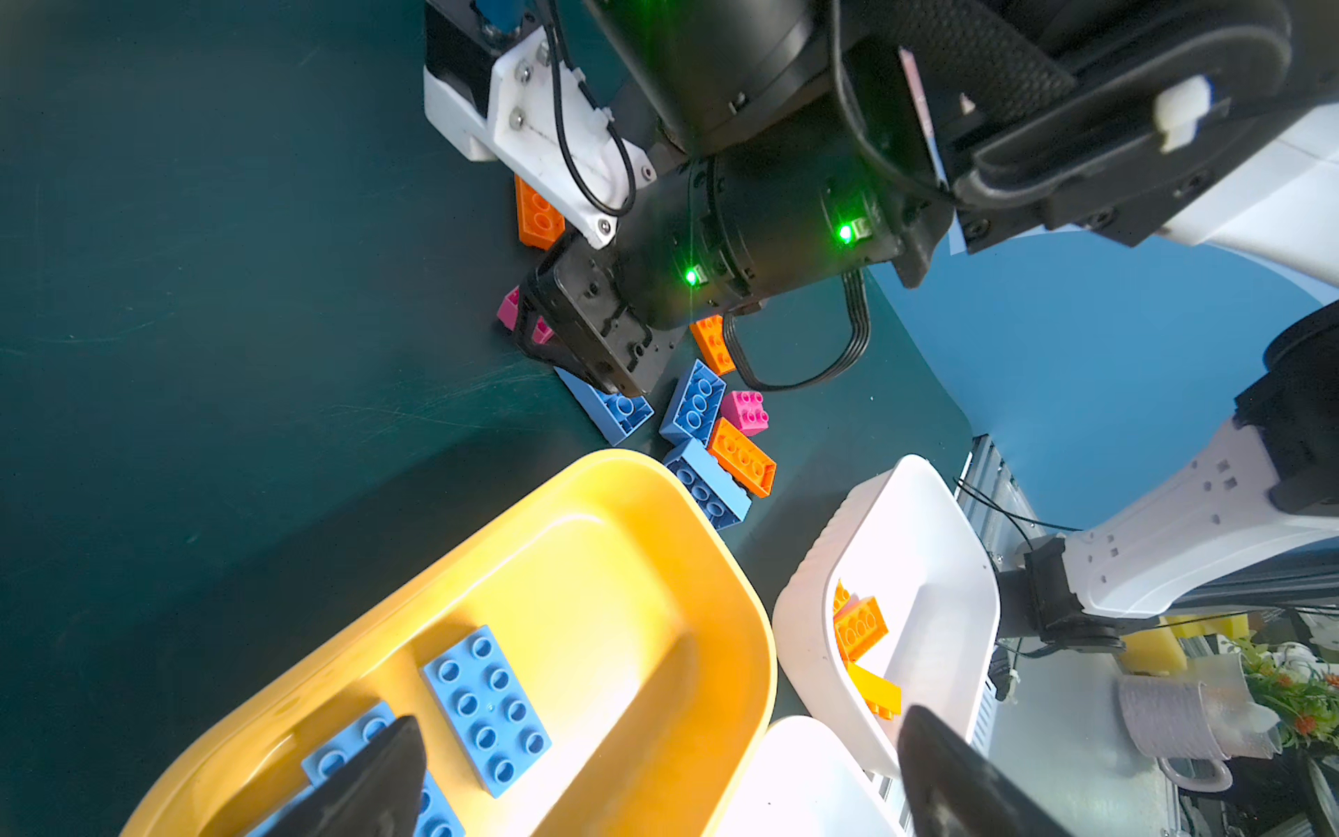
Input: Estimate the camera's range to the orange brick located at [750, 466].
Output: 37.8 cm.
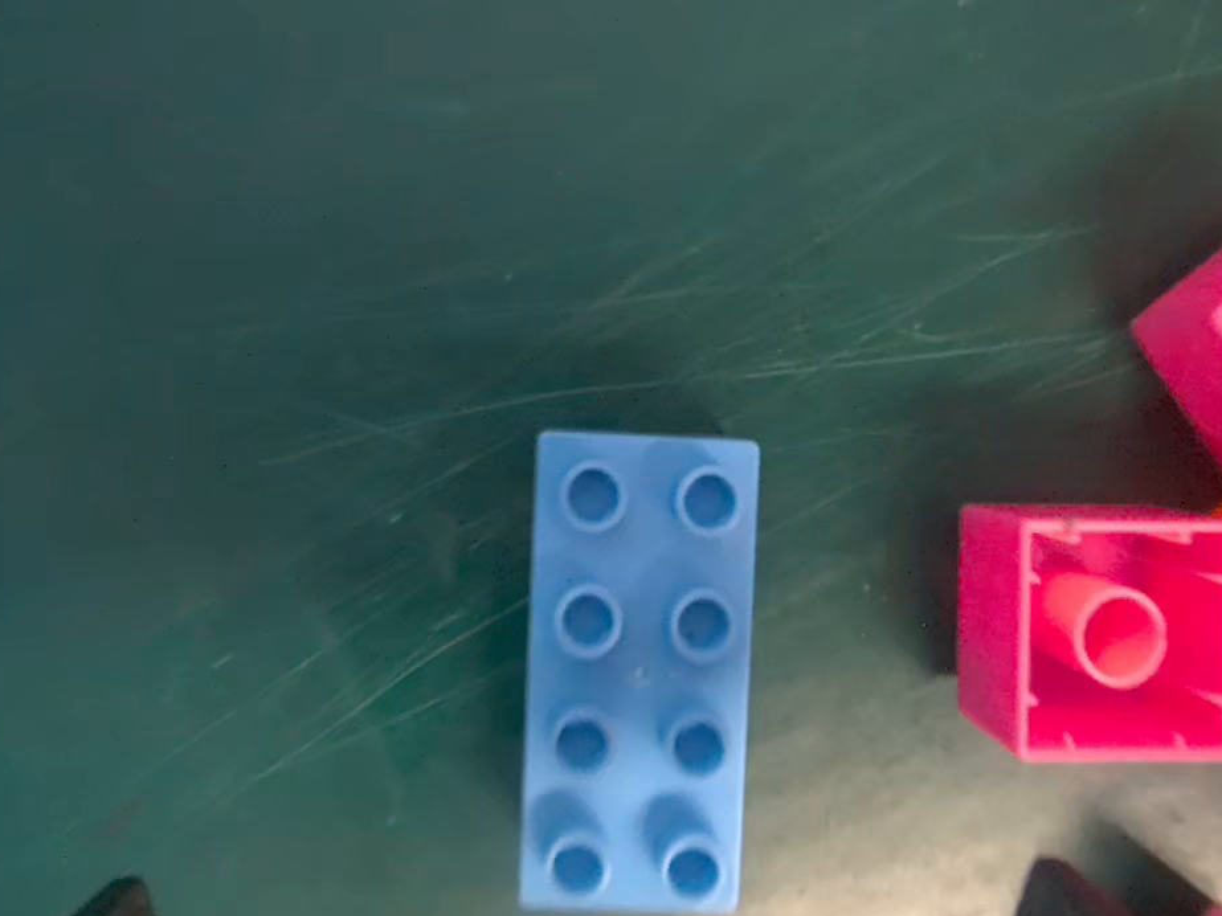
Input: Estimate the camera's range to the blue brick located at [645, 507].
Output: 12.4 cm.
